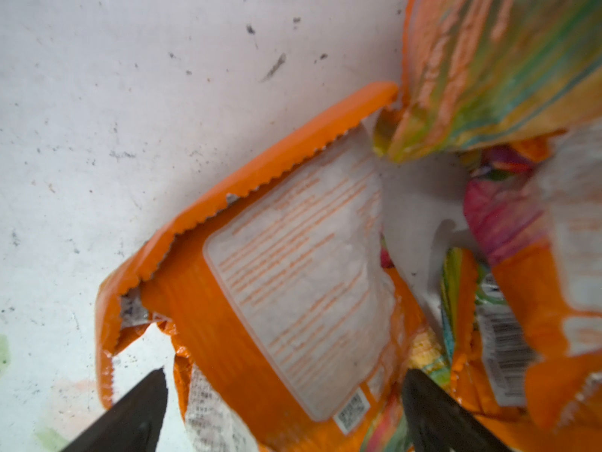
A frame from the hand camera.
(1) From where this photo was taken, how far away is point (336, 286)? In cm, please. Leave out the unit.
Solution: 7.1
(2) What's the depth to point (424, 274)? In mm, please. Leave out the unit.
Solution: 119
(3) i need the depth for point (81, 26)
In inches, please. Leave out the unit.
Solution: 3.5
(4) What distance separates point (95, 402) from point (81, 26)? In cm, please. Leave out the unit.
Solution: 16.5
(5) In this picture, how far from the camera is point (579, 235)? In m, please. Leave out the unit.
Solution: 0.066
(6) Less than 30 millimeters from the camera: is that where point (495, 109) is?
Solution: Nope
